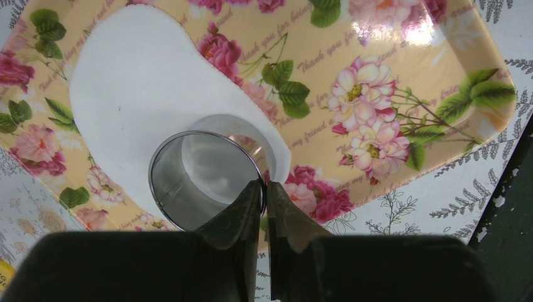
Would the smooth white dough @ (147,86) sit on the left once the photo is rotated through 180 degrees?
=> No.
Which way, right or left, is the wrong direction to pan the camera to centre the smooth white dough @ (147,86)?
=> Right.
